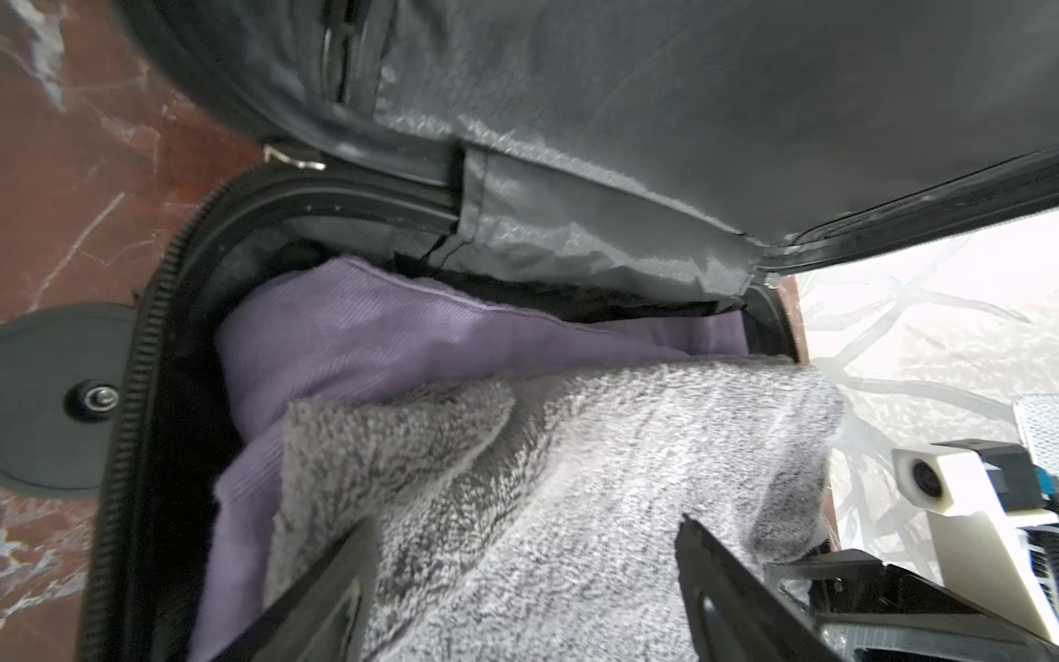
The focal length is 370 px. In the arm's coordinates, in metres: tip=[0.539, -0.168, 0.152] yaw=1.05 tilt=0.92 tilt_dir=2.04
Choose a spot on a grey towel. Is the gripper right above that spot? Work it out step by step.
Grey towel: at (527, 484)
Going straight down, the gripper lands at: (488, 530)
Error right in the picture ≈ 0.013 m
Error up in the picture ≈ 0.011 m
Picture right, in the arm's axes = (cos(yaw), sin(yaw)) = (cos(1.05), sin(1.05)) = (0.498, 0.867)
Picture up, in the arm's axes = (-sin(yaw), cos(yaw)) = (-0.867, 0.498)
Move = error right × picture right + error up × picture up = 0.013 × (0.498, 0.867) + 0.011 × (-0.867, 0.498) = (-0.003, 0.017) m
New position = tip + move = (0.539, -0.168) + (-0.003, 0.017) = (0.536, -0.151) m
Length of the move = √((-0.003)² + 0.017²) = 0.017 m
Lined up (within 0.02 m)? 0.017 < 0.02, so yes
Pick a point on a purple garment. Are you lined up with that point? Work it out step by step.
Purple garment: at (351, 334)
Going straight down, the gripper lands at: (488, 530)
Error right in the picture ≈ -0.040 m
Error up in the picture ≈ 0.052 m
Picture right, in the arm's axes = (cos(yaw), sin(yaw)) = (cos(1.05), sin(1.05)) = (0.498, 0.867)
Picture up, in the arm's axes = (-sin(yaw), cos(yaw)) = (-0.867, 0.498)
Move = error right × picture right + error up × picture up = -0.040 × (0.498, 0.867) + 0.052 × (-0.867, 0.498) = (-0.065, -0.009) m
New position = tip + move = (0.539, -0.168) + (-0.065, -0.009) = (0.474, -0.177) m
Length of the move = √((-0.065)² + (-0.009)²) = 0.066 m
Lined up (within 0.02 m)? 0.066 ≥ 0.02, so no
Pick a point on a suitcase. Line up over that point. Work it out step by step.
Suitcase: at (590, 159)
Going straight down, the gripper lands at: (488, 530)
Error right in the picture ≈ 0.043 m
Error up in the picture ≈ 0.133 m
Picture right, in the arm's axes = (cos(yaw), sin(yaw)) = (cos(1.05), sin(1.05)) = (0.498, 0.867)
Picture up, in the arm's axes = (-sin(yaw), cos(yaw)) = (-0.867, 0.498)
Move = error right × picture right + error up × picture up = 0.043 × (0.498, 0.867) + 0.133 × (-0.867, 0.498) = (-0.094, 0.104) m
New position = tip + move = (0.539, -0.168) + (-0.094, 0.104) = (0.445, -0.064) m
Length of the move = √((-0.094)² + 0.104²) = 0.140 m
Lined up already (within 0.02 m)? 0.140 ≥ 0.02, so no
